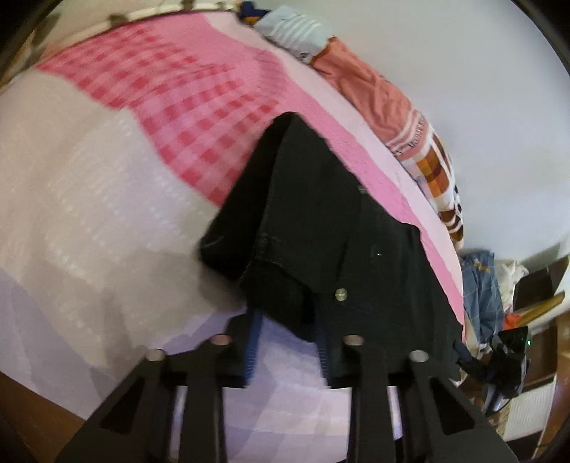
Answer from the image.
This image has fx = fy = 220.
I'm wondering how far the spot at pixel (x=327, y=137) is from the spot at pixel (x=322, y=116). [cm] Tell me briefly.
The distance is about 5.0 cm.

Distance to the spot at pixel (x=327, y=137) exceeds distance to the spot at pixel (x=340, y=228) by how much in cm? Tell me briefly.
By about 10.3 cm.

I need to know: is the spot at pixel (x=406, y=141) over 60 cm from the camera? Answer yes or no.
no

